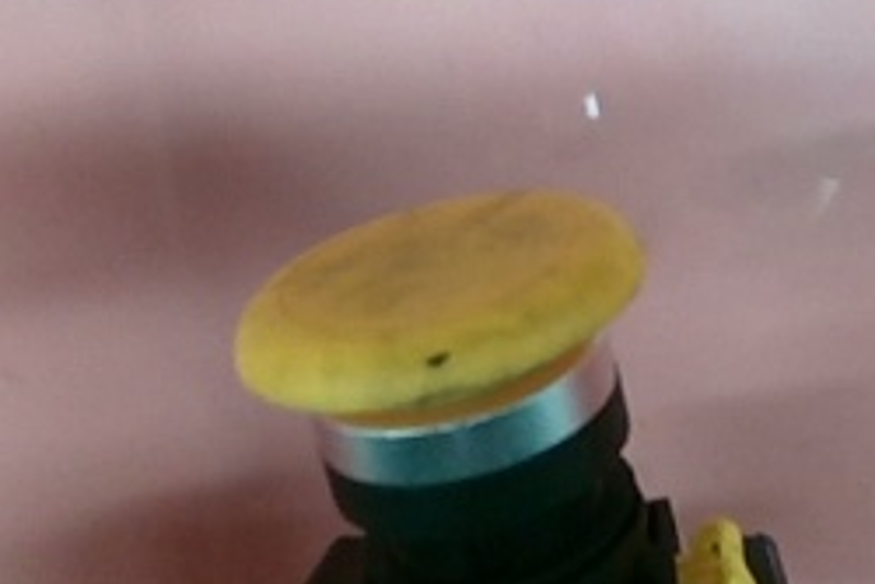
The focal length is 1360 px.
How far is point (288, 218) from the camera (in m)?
0.200
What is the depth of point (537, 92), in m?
0.198
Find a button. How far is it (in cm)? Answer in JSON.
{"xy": [453, 396], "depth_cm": 12.5}
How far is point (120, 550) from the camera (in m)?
0.207
